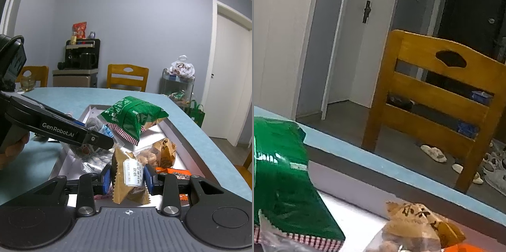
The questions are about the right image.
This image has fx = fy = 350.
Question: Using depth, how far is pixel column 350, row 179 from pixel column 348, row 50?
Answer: 2.951 m

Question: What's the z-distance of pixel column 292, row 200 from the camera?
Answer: 0.194 m

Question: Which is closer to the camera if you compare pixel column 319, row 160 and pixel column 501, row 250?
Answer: Pixel column 501, row 250

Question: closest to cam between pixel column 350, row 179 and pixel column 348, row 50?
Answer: Pixel column 350, row 179

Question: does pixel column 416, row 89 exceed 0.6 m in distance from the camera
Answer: Yes

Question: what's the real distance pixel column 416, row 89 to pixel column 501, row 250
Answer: 0.866 m

